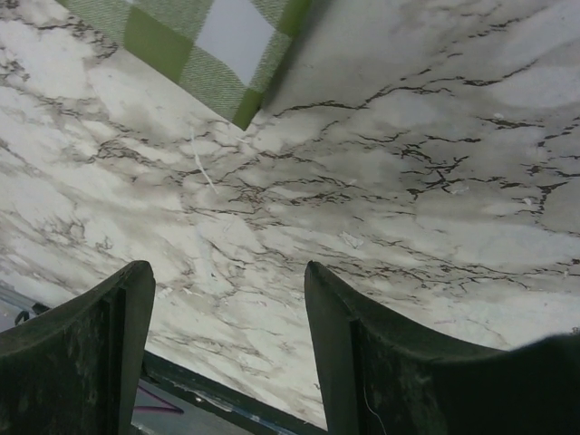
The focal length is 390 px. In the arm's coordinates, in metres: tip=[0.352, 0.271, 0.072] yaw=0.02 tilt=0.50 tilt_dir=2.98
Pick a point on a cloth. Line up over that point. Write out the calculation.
Cloth: at (214, 43)
Spot straight below the gripper: (286, 186)
Offset right in the image ≈ -0.024 m
Offset up in the image ≈ 0.067 m
Image right, in the arm's axes = (cos(yaw), sin(yaw)) = (cos(0.02), sin(0.02)) = (1.000, 0.020)
Image up, in the arm's axes = (-sin(yaw), cos(yaw)) = (-0.020, 1.000)
Move = offset right · image right + offset up · image up = -0.024 · (1.000, 0.020) + 0.067 · (-0.020, 1.000) = (-0.025, 0.067) m
New position = tip + move = (0.352, 0.271) + (-0.025, 0.067) = (0.327, 0.338) m
Length of the move = √((-0.025)² + 0.067²) = 0.072 m
Already lined up (within 0.02 m)? 0.072 ≥ 0.02, so no
